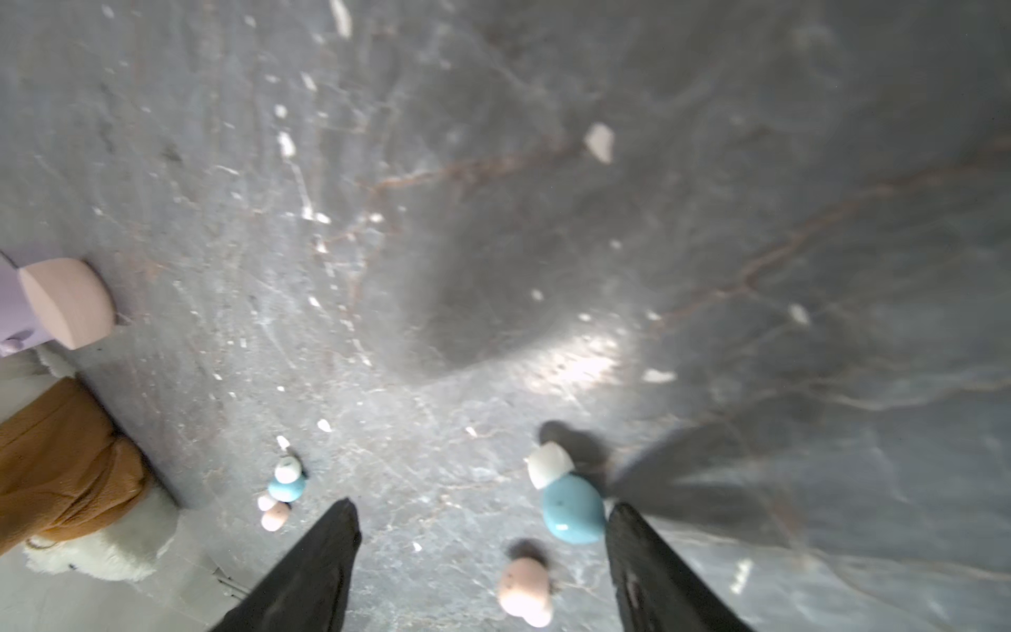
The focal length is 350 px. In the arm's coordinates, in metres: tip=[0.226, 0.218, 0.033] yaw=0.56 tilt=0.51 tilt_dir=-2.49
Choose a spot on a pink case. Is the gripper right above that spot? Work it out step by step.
Pink case: at (65, 303)
Spot straight below the gripper: (514, 454)
Error right in the image ≈ -0.269 m
Error up in the image ≈ -0.003 m
Image right, in the arm's axes = (cos(yaw), sin(yaw)) = (cos(0.56), sin(0.56)) = (0.847, 0.531)
Image up, in the arm's axes = (-sin(yaw), cos(yaw)) = (-0.531, 0.847)
Move = error right × image right + error up × image up = -0.269 × (0.847, 0.531) + (-0.003) × (-0.531, 0.847) = (-0.226, -0.145) m
New position = tip + move = (0.226, 0.218) + (-0.226, -0.145) = (0.000, 0.073) m
Distance to move = √((-0.226)² + (-0.145)²) = 0.269 m
Lined up (within 0.02 m)? 0.269 ≥ 0.02, so no
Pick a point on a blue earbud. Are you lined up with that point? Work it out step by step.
Blue earbud: at (572, 510)
Spot straight below the gripper: (514, 454)
Error right in the image ≈ 0.021 m
Error up in the image ≈ 0.000 m
Image right, in the arm's axes = (cos(yaw), sin(yaw)) = (cos(0.56), sin(0.56)) = (0.847, 0.531)
Image up, in the arm's axes = (-sin(yaw), cos(yaw)) = (-0.531, 0.847)
Move = error right × image right + error up × image up = 0.021 × (0.847, 0.531) + 0.000 × (-0.531, 0.847) = (0.018, 0.011) m
New position = tip + move = (0.226, 0.218) + (0.018, 0.011) = (0.244, 0.229) m
Distance to move = √(0.018² + 0.011²) = 0.021 m
Lined up (within 0.02 m)? 0.021 ≥ 0.02, so no
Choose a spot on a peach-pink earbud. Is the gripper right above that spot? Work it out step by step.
Peach-pink earbud: at (525, 592)
Spot straight below the gripper: (514, 454)
Error right in the image ≈ 0.012 m
Error up in the image ≈ -0.047 m
Image right, in the arm's axes = (cos(yaw), sin(yaw)) = (cos(0.56), sin(0.56)) = (0.847, 0.531)
Image up, in the arm's axes = (-sin(yaw), cos(yaw)) = (-0.531, 0.847)
Move = error right × image right + error up × image up = 0.012 × (0.847, 0.531) + (-0.047) × (-0.531, 0.847) = (0.035, -0.033) m
New position = tip + move = (0.226, 0.218) + (0.035, -0.033) = (0.261, 0.185) m
Distance to move = √(0.035² + (-0.033)²) = 0.048 m
Lined up (within 0.02 m)? 0.048 ≥ 0.02, so no
